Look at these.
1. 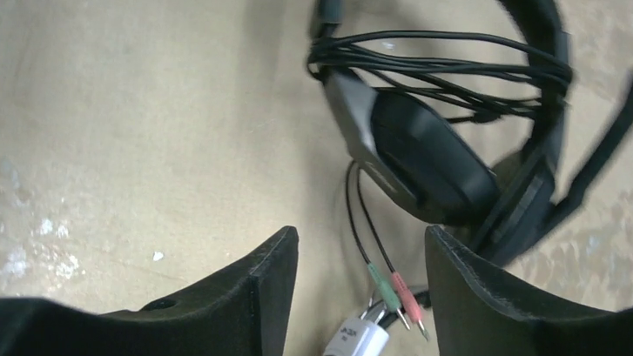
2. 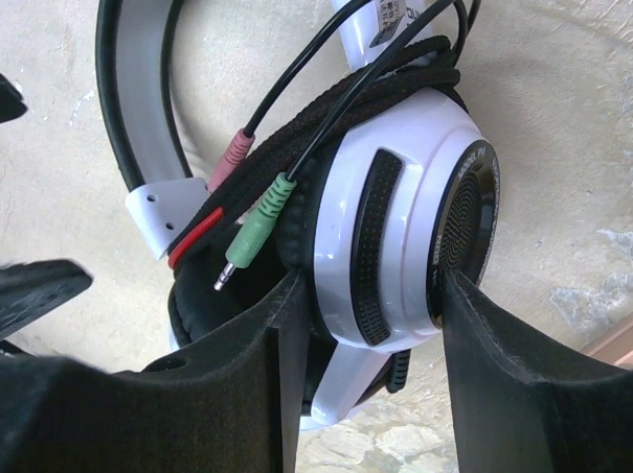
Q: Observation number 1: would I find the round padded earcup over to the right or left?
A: Right.
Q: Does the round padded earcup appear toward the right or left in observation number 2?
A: Left.
